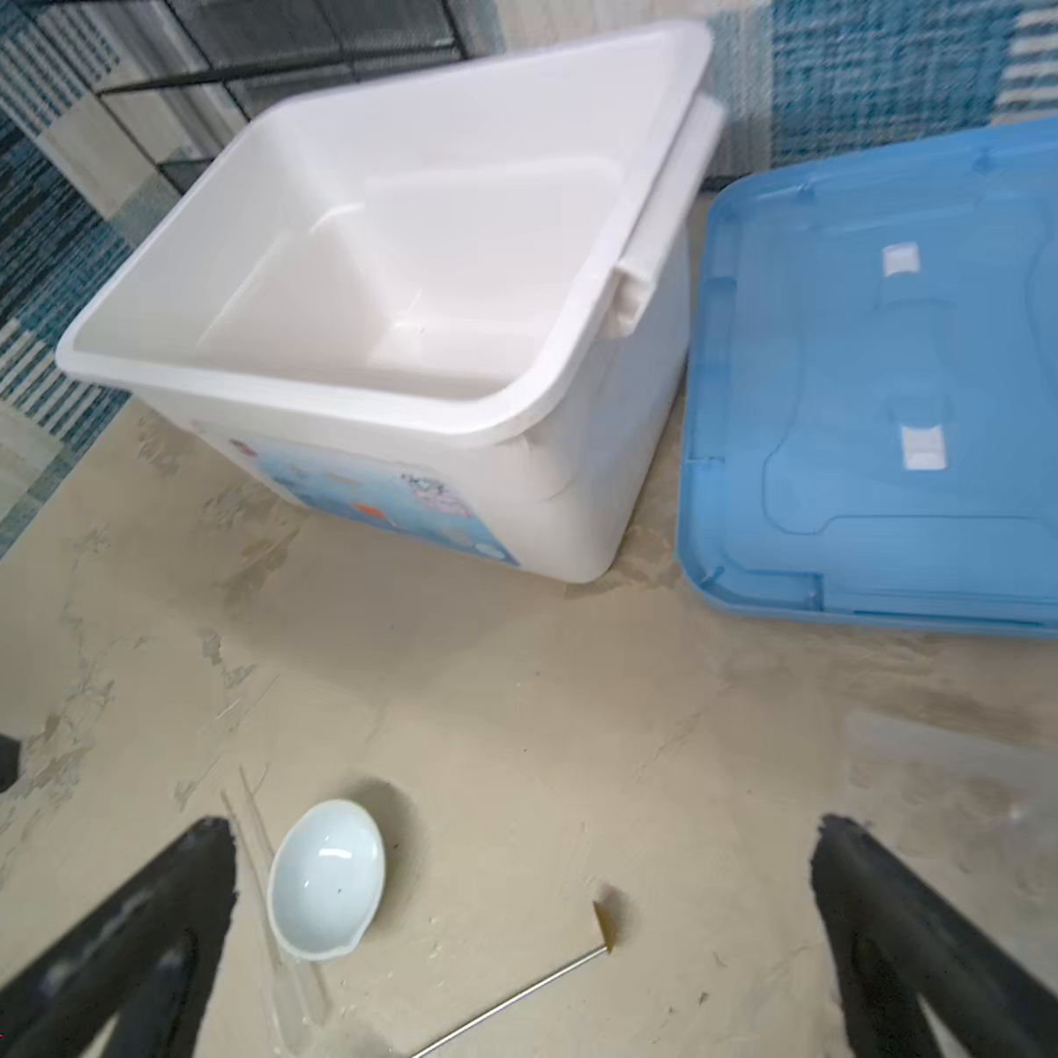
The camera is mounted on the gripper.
**Question:** how far away is the pale blue lid @ x=978, y=446 from the small white dish @ x=331, y=857
(in millimeters) Number only.
**Answer:** 390

**Question:** Say which is more distant from the camera: the pale blue lid @ x=978, y=446 or the white bin @ x=402, y=302.
**Answer:** white bin

**Question:** need width of the small white dish @ x=331, y=857
(in millimeters) Number only.
**Answer:** 60

**Question:** Estimate depth: the small white dish @ x=331, y=857. (in millimeters) Number only.
**Answer:** 313

